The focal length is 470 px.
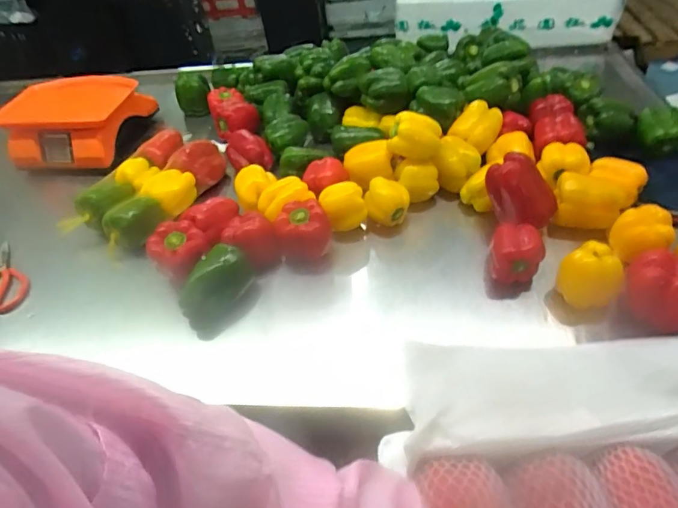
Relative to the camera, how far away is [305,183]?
0.831 metres

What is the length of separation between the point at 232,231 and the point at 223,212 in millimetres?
79

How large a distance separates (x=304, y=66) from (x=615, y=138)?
25.34 inches

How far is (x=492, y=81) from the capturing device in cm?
89.9

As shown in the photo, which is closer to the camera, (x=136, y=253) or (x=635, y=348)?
(x=635, y=348)

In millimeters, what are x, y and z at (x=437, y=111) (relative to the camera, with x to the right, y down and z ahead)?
(188, -273, 906)

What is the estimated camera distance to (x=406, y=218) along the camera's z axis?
0.840m

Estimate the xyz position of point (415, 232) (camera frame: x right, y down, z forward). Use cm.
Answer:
(13.3, -3.8, 82.4)

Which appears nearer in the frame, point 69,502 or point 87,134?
point 69,502

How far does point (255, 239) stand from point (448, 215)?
0.347 m

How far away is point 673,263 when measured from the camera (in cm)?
61.0

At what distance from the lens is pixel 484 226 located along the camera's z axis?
2.705ft

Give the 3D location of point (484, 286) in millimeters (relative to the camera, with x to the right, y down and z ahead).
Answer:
(222, 50, 724)

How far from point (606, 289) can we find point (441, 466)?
363mm

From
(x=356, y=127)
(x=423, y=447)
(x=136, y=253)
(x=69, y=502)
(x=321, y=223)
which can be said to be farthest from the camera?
(x=356, y=127)

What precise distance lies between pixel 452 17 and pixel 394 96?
56.8 centimetres

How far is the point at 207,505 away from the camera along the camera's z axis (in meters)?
0.261

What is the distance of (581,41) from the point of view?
123.9 cm

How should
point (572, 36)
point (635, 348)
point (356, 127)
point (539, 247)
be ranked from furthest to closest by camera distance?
point (572, 36) → point (356, 127) → point (539, 247) → point (635, 348)

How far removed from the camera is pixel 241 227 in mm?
771

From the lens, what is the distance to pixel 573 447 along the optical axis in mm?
480

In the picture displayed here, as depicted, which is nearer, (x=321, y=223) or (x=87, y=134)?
(x=321, y=223)

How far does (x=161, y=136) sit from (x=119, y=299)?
0.342m
